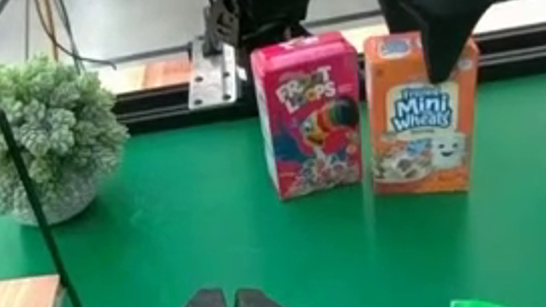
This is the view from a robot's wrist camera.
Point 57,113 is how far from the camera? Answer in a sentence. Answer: The distance between the lens and point 57,113 is 495 mm.
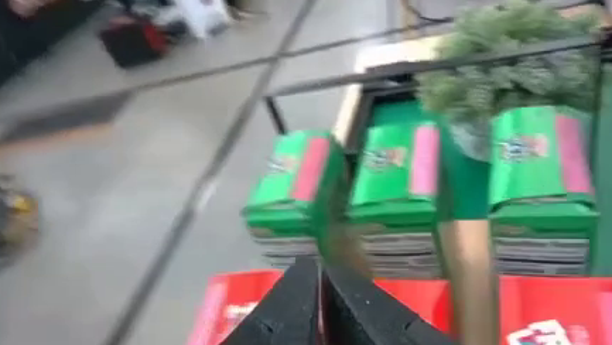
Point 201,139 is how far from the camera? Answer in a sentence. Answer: The distance between the lens and point 201,139 is 2496 mm.
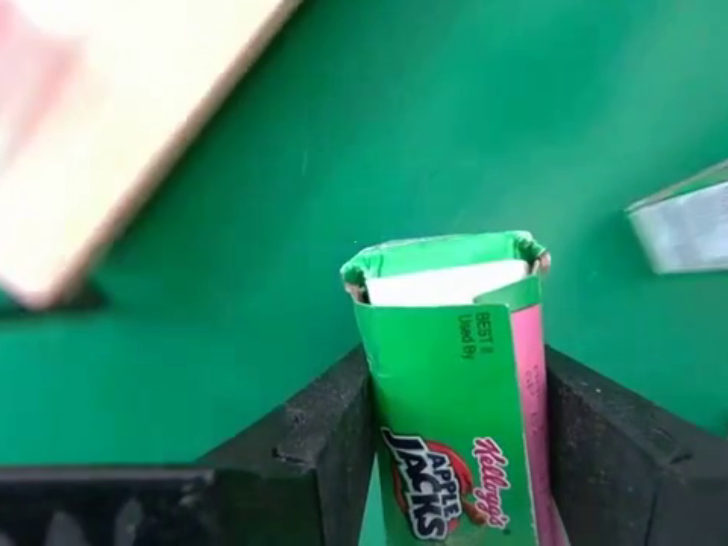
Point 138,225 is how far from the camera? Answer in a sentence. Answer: The distance between the lens and point 138,225 is 261 mm.
